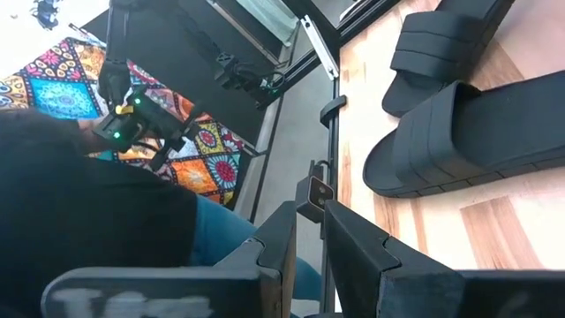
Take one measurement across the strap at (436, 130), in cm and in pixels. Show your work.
True size ~ 8.8 cm
Endpoints: (435, 94), (438, 183)
Size in pixels = sqrt((438 - 435)**2 + (183 - 94)**2) = 89 px
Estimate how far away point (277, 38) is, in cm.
364.2
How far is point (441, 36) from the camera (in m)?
0.307
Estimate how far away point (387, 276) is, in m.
0.056
